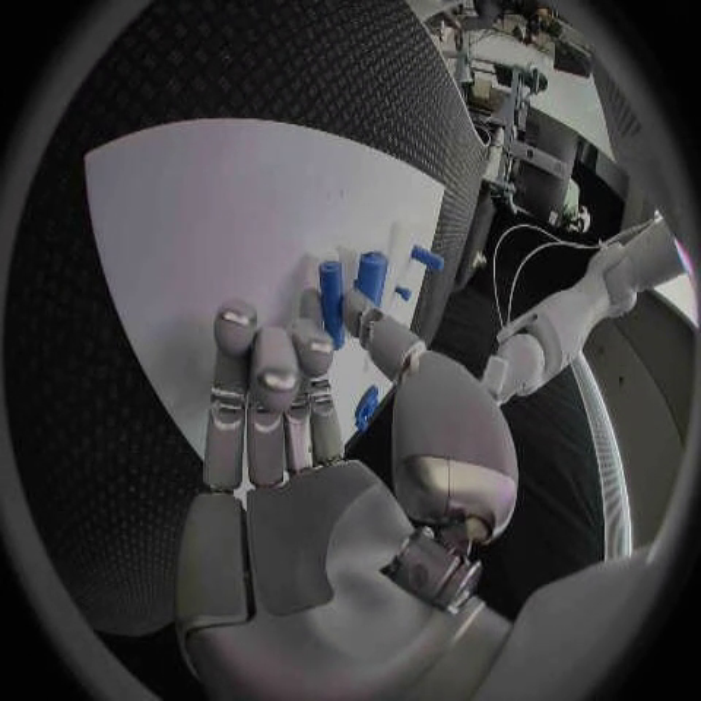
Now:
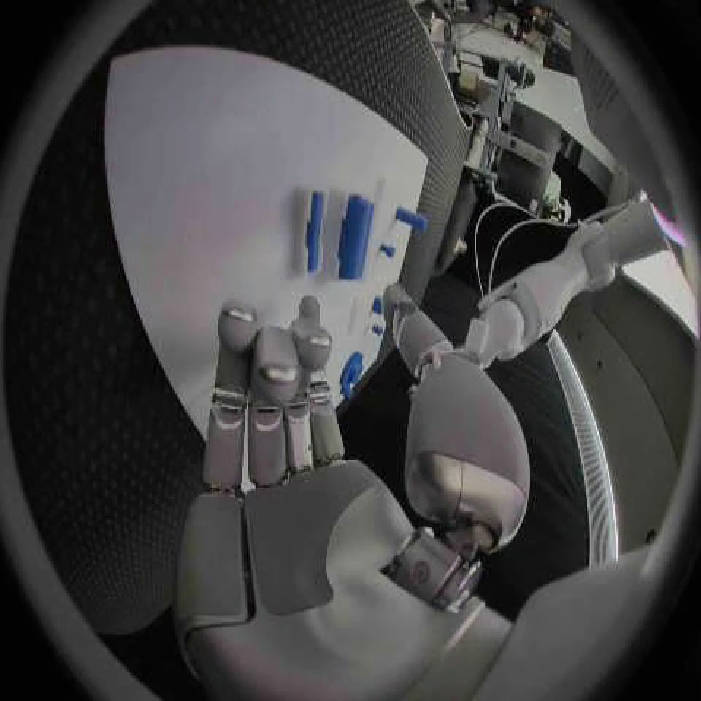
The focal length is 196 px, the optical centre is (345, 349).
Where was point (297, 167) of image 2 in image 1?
[303, 233]
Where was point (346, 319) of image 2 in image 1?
[361, 361]
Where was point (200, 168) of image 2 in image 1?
[201, 258]
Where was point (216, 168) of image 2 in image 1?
[218, 255]
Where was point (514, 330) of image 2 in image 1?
[535, 365]
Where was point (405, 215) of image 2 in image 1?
[420, 254]
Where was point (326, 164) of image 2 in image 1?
[335, 222]
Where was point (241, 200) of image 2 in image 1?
[247, 280]
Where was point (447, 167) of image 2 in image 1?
[465, 189]
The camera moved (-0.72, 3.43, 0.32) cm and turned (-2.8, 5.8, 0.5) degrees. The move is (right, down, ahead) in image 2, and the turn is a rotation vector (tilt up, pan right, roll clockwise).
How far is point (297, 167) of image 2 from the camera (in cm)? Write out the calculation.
Same point in image 1: (303, 233)
Lens distortion: too large to triangulate
Estimated depth ≈ 11.2 cm
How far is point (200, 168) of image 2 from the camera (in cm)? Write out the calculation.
Same point in image 1: (201, 258)
Lens distortion: too large to triangulate
Estimated depth ≈ 6.7 cm
